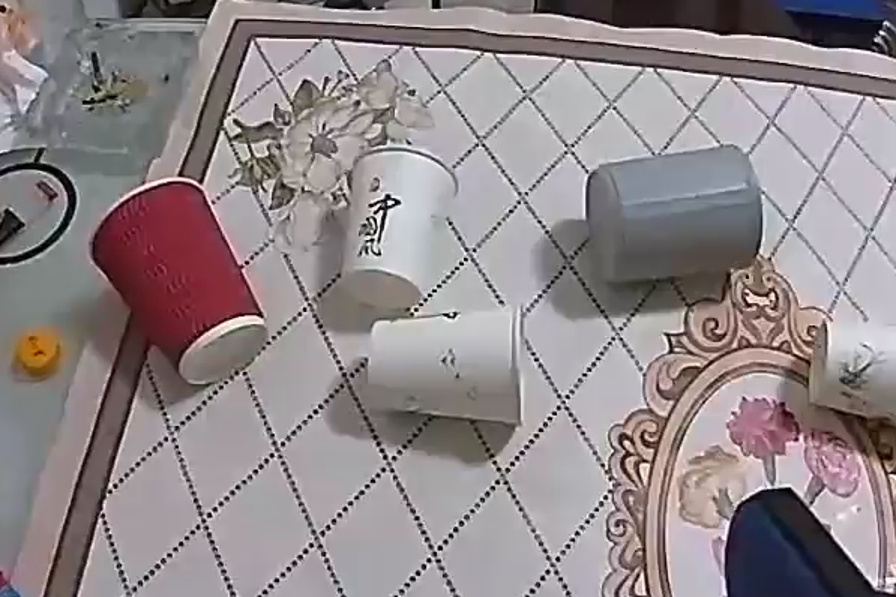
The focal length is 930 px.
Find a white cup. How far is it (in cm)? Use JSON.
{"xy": [396, 186], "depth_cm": 58.5}
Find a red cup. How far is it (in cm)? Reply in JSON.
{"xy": [164, 246], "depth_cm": 55.5}
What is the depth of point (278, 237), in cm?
64.6
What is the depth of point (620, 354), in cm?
57.0
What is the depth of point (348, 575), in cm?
49.5
